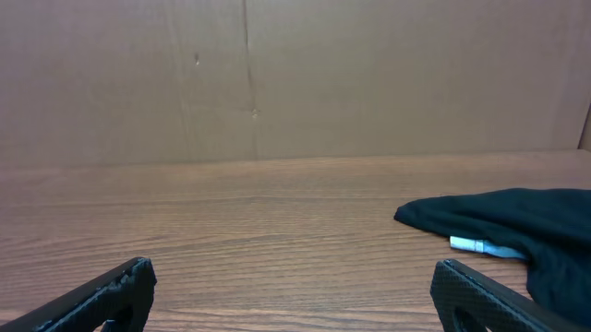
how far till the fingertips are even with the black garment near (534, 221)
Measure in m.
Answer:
0.219 meters ahead.
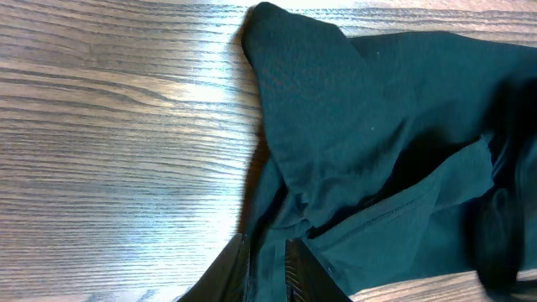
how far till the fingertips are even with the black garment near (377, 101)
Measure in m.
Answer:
0.114 meters ahead.
